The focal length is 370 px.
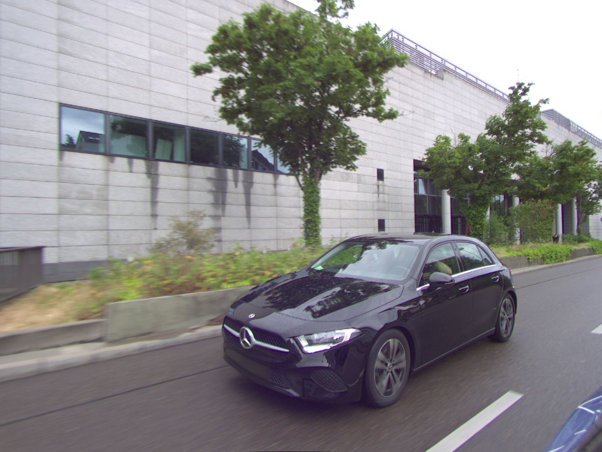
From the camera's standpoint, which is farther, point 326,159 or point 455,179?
point 455,179

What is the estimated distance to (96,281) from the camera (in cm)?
539

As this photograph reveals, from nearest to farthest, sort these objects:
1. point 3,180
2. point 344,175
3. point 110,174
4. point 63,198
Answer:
point 3,180, point 63,198, point 110,174, point 344,175

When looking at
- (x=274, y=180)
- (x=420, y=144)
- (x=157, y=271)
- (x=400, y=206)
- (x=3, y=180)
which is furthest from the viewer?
(x=420, y=144)

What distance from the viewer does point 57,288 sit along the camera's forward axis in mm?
8066

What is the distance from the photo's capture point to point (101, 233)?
12.7 metres

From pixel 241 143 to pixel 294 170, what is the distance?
5463 mm

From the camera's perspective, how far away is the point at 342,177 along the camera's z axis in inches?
827

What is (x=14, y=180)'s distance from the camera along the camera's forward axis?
11.2 m

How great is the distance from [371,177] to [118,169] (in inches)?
566

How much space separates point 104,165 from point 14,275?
22.4 feet

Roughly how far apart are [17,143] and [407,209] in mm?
21070

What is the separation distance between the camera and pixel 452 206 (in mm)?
30172

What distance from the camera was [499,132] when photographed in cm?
2032

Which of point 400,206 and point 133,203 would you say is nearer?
point 133,203

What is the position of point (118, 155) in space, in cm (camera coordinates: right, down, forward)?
(-652, -242, 1315)

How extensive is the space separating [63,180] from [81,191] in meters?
0.60

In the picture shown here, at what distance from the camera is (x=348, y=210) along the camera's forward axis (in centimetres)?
2125

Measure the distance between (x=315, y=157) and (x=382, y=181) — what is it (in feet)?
39.1

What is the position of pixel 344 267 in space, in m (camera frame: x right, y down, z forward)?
(0.55, 0.51, 4.76)

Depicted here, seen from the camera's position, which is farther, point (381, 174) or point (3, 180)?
point (381, 174)

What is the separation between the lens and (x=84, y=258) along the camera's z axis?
12.4m

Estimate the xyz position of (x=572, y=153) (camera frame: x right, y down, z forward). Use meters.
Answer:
(19.28, -4.97, 27.05)
